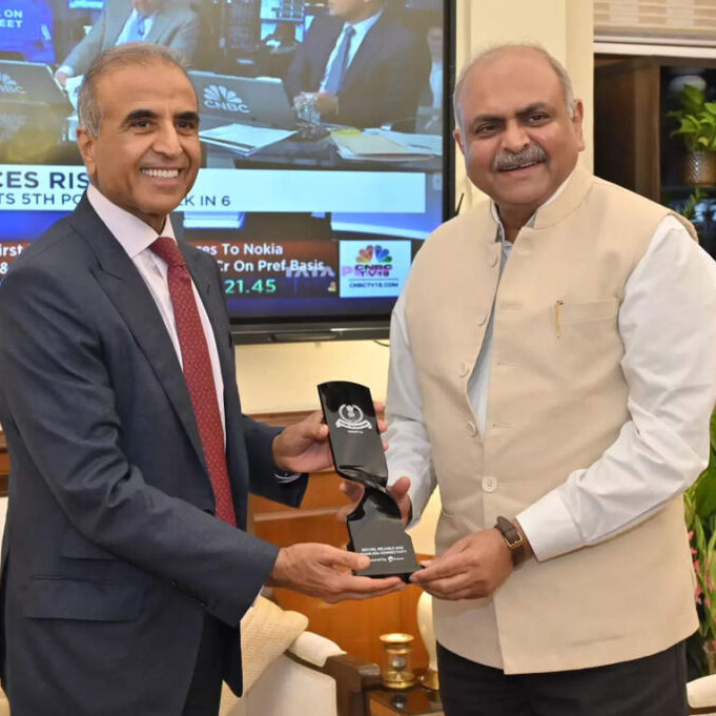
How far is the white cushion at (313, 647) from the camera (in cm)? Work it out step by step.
Edges: (301, 633), (344, 655)
Physical size ~ 10.3 cm
Size in pixels = sqrt((344 - 301)**2 + (655 - 633)**2) = 48 px
Focal length ~ 1270 px
Depth = focal length * physical size / size in pixels = 1270 * 10.3 / 48 = 272.5 cm
